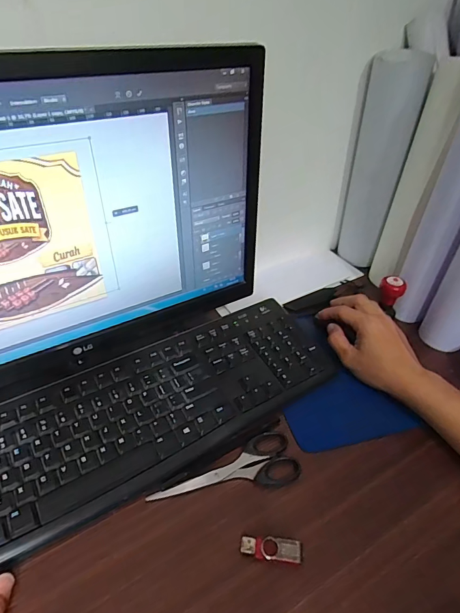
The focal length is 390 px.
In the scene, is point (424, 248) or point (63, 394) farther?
point (424, 248)

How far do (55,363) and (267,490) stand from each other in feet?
0.965

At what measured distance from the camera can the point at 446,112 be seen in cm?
47.9

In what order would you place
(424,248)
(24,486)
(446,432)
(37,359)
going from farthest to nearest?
(424,248) → (37,359) → (446,432) → (24,486)

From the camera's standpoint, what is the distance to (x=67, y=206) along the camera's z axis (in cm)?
32.8

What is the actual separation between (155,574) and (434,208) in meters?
0.517

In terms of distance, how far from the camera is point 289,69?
54.2cm

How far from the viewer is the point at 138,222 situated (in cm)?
37.0

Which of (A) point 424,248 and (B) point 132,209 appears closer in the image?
(B) point 132,209

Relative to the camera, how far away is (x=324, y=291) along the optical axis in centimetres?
63.8

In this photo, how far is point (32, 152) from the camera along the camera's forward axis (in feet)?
0.965

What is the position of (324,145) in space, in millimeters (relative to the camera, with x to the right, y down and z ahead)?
(147, -252, 605)

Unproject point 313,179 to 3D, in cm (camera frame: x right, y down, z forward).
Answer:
(13.7, -20.8, 63.8)

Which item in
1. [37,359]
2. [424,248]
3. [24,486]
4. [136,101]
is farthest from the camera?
[424,248]

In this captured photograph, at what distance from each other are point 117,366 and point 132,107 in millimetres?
277

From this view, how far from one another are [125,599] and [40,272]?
0.932 feet

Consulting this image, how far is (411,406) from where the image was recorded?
0.448m

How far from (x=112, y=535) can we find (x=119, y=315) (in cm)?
20.9

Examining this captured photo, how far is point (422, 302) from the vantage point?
566 mm

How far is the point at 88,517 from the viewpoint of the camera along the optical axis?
357 millimetres

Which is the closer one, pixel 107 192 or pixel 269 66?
pixel 107 192

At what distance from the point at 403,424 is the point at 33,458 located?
0.403 m

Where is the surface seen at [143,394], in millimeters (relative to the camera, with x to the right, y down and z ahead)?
(-97, 99, 436)
